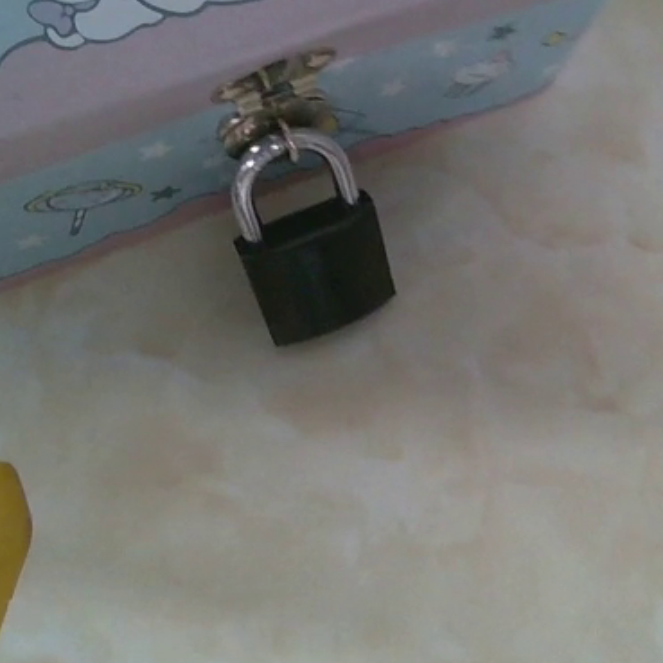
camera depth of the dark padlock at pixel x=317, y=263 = 15 cm
